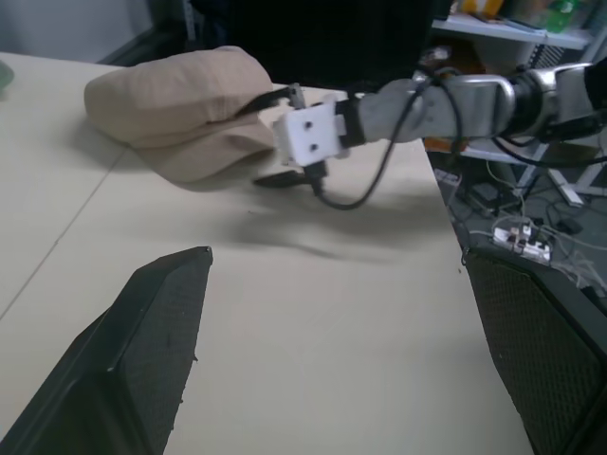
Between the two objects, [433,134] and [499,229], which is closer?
[433,134]

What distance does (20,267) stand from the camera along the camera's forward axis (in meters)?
0.326

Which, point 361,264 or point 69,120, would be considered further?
point 69,120

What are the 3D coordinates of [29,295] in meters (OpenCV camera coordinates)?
(-0.228, 0.055, 0.308)

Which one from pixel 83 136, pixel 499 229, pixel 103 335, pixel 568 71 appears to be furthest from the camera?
pixel 499 229

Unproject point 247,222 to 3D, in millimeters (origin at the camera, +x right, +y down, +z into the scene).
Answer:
(-60, -8, 396)

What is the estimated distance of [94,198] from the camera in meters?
0.402

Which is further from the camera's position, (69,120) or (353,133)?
(69,120)

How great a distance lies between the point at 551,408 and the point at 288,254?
30.7 centimetres

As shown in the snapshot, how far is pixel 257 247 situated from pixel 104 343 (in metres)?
0.312

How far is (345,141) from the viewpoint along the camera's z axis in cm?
36.3

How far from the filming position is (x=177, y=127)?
0.429m

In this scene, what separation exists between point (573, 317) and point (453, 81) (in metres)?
0.324

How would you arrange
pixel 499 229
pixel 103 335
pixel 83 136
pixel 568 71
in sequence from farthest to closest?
pixel 499 229 → pixel 83 136 → pixel 568 71 → pixel 103 335

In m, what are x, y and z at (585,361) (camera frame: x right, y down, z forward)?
(0.046, 0.021, 0.060)

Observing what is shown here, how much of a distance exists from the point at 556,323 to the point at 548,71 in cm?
37.9

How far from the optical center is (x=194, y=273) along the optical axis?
0.290 feet

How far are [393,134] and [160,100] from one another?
25.4cm

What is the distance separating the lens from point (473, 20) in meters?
1.269

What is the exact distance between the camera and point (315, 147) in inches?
13.85

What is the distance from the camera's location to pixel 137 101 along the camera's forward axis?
1.343 feet

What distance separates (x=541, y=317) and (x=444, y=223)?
1.227 ft

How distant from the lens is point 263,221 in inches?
15.72
